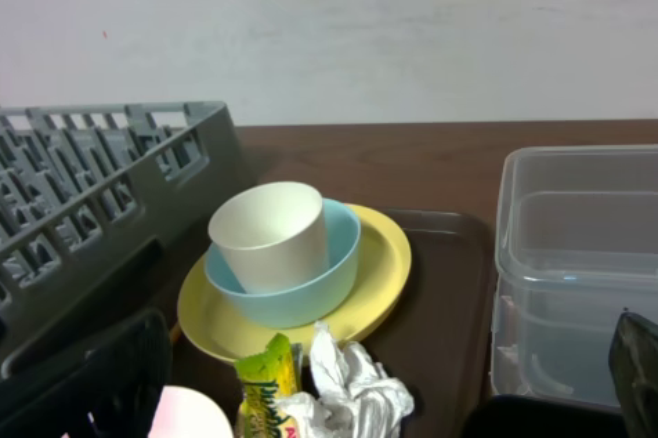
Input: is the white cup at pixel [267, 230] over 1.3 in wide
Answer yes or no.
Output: Yes.
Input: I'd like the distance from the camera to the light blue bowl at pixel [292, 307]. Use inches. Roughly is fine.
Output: ~12 in.
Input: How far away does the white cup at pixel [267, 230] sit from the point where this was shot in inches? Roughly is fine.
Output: ~13 in.
